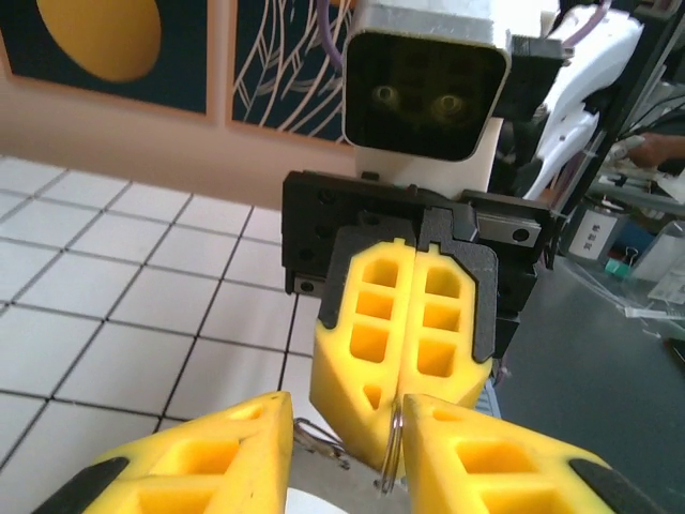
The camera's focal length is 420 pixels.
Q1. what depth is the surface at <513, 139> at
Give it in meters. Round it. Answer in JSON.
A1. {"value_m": 0.26}

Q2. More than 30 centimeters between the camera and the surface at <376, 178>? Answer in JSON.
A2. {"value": false}

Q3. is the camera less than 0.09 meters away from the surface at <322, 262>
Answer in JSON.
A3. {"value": false}

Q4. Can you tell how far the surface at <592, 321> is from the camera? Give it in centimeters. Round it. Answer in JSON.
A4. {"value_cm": 62}

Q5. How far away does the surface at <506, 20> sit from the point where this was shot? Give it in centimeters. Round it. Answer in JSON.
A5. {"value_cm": 10}

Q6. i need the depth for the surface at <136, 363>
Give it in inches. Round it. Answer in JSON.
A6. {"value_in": 17}

